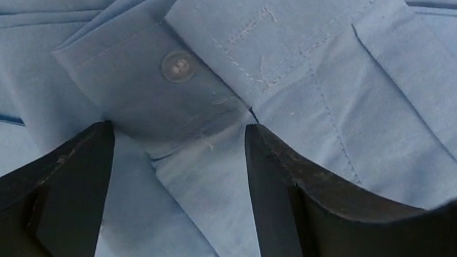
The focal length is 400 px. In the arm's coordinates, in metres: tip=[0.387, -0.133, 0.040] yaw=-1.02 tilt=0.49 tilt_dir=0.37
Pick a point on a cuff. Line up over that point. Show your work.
Cuff: at (170, 61)
Spot straight below the gripper: (176, 124)
Gap right in the image ≈ -0.002 m
Gap up in the image ≈ 0.026 m
Image right, in the arm's axes = (cos(yaw), sin(yaw)) = (cos(-1.02), sin(-1.02)) = (0.523, -0.852)
Image up, in the arm's axes = (-sin(yaw), cos(yaw)) = (0.852, 0.523)
Move = gap right * image right + gap up * image up = -0.002 * (0.523, -0.852) + 0.026 * (0.852, 0.523) = (0.021, 0.015) m
New position = tip + move = (0.387, -0.133) + (0.021, 0.015) = (0.408, -0.118) m
Length of the move = sqrt(0.021^2 + 0.015^2) = 0.026 m
Lined up before the move (within 0.02 m)? 0.026 >= 0.02, so no
